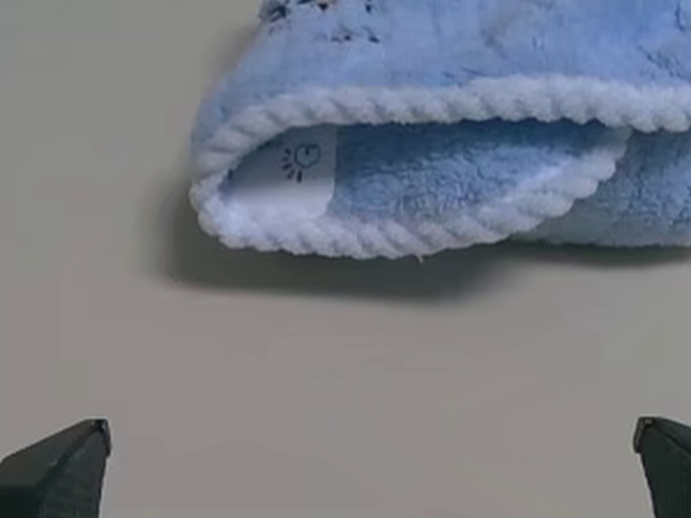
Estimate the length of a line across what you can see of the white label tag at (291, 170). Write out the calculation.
Real size ≈ 2.0 cm
Edge pixels: (237, 167), (334, 174)
Size in the image = √((334 − 237)² + (174 − 167)²) = 97 px
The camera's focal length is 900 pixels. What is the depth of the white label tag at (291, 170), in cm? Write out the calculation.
Distance = focal length × real size / size in the image = 900 × 2.0 / 97 = 18.6 cm
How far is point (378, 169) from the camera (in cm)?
18.6
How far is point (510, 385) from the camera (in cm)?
19.2
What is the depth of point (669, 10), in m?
0.196
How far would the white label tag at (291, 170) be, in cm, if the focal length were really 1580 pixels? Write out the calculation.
Distance = focal length × real size / size in the image = 1580 × 2.0 / 97 = 32.6 cm
